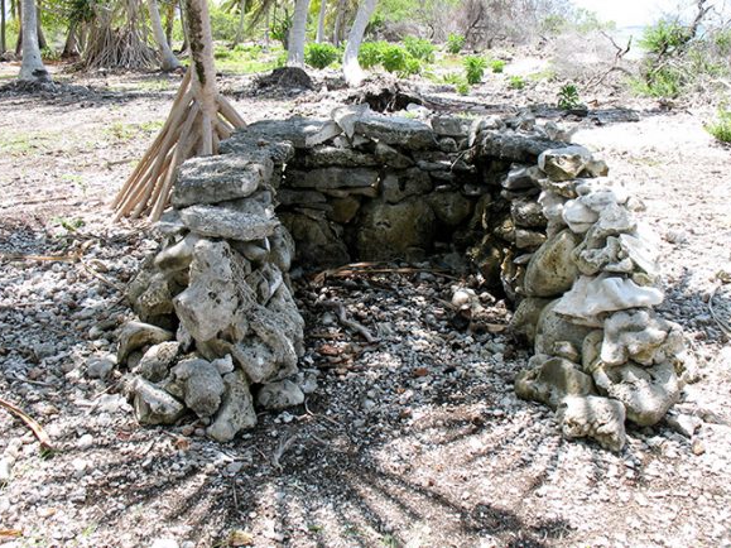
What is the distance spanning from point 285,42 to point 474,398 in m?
22.9

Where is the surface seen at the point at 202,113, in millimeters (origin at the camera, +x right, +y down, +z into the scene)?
(-1242, -1227, 5187)

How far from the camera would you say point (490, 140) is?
4538 millimetres

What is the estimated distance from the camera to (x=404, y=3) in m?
31.1

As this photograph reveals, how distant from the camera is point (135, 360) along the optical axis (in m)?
3.25

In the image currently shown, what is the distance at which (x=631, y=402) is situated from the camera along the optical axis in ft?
10.1

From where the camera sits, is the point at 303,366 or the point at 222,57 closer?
the point at 303,366

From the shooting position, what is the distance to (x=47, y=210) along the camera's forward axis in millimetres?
5085

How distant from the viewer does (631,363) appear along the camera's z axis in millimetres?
3198

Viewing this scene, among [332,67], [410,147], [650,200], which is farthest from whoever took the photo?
[332,67]

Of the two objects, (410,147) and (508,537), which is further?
(410,147)

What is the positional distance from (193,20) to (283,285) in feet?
8.44

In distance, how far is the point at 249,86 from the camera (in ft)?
40.4

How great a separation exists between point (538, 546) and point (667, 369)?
1195 millimetres

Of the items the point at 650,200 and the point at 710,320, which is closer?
the point at 710,320

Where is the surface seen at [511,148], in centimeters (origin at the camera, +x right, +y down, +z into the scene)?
(94, -81, 437)

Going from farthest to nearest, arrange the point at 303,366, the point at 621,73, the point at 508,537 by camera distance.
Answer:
the point at 621,73 → the point at 303,366 → the point at 508,537

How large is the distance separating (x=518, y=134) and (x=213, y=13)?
36.5 m

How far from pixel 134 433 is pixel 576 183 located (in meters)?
2.54

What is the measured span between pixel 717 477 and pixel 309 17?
4159 centimetres

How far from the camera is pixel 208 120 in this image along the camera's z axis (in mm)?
5183

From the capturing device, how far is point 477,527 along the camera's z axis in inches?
101

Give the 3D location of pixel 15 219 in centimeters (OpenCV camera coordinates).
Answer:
(-245, -39, 477)
